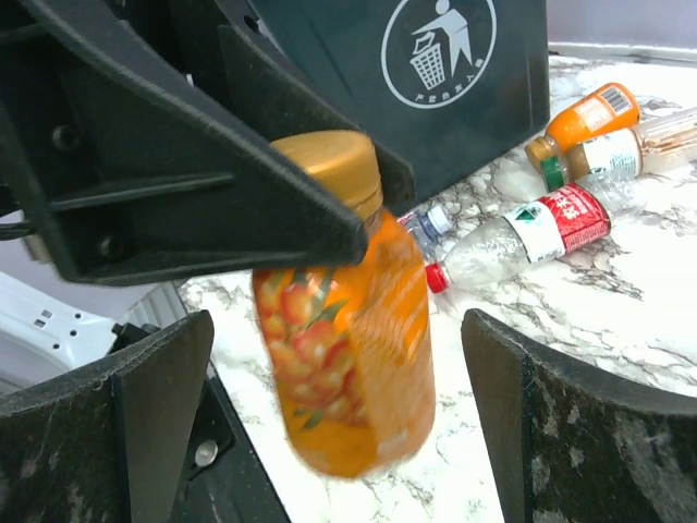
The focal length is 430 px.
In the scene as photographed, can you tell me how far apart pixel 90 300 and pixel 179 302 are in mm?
153

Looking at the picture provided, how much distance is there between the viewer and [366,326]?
12.0 cm

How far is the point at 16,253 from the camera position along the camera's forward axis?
624 mm

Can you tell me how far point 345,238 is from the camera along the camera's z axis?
0.331ft

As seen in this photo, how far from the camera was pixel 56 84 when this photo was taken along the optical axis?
0.104 meters

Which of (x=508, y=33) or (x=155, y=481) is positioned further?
(x=508, y=33)

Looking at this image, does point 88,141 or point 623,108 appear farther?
point 623,108

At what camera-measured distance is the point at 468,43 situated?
44.8cm

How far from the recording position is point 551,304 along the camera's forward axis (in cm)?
42.1

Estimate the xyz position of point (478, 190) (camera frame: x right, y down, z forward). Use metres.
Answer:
(0.167, -0.098, 0.563)

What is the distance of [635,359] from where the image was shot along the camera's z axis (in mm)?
358

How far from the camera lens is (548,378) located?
0.085m

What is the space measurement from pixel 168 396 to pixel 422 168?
0.477 meters

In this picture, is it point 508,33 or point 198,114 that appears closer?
point 198,114

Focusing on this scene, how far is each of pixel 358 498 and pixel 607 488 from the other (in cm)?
37.0

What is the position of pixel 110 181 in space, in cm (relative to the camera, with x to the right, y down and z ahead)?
(-6.5, -2.3, 11.5)

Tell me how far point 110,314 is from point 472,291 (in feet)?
2.031

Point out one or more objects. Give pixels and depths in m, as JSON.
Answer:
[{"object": "hanging orange bottle", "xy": [349, 360], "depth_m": 0.120}]
